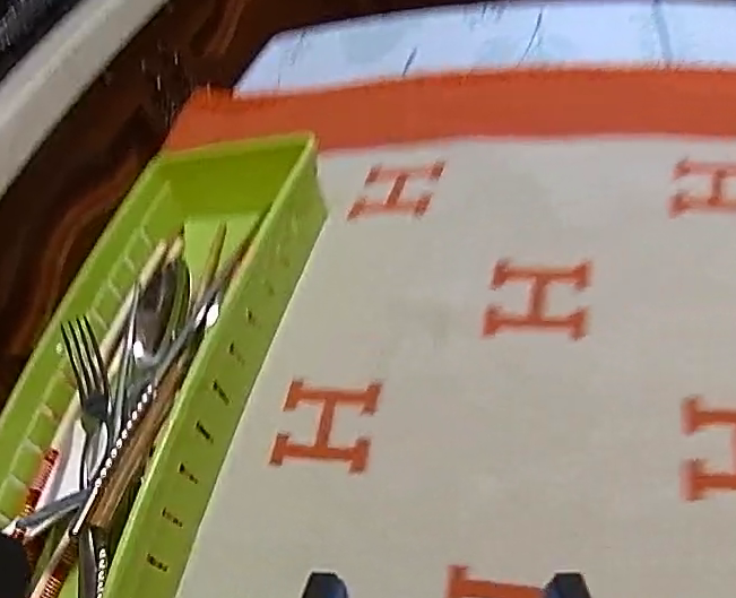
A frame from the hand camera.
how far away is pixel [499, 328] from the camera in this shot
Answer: That's 305 mm.
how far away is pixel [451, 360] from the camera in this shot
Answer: That's 302 mm.
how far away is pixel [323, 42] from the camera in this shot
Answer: That's 574 mm.
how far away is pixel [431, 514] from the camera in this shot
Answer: That's 256 mm.
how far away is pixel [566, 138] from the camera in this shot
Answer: That's 379 mm.
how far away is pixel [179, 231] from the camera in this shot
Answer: That's 429 mm.
